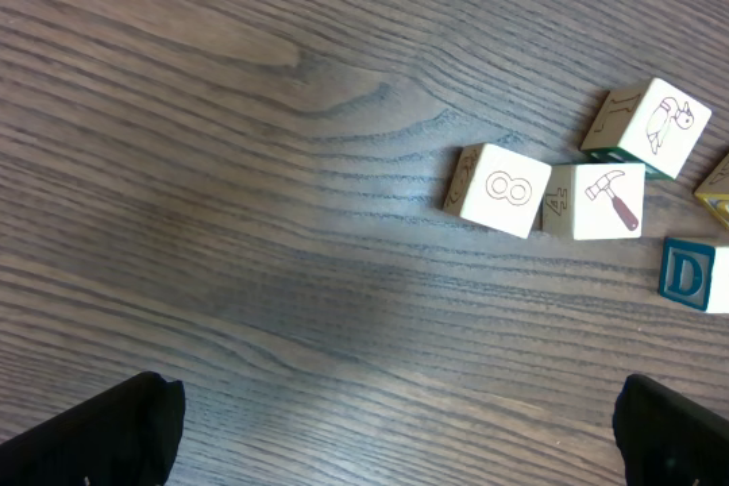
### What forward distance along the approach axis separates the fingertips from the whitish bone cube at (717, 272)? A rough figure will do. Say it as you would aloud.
nine centimetres

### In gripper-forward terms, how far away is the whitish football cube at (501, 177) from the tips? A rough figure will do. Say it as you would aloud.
nine centimetres

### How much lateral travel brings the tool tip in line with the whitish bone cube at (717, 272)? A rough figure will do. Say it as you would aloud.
fifteen centimetres right

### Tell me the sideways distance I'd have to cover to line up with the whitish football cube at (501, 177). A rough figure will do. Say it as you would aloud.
five centimetres right

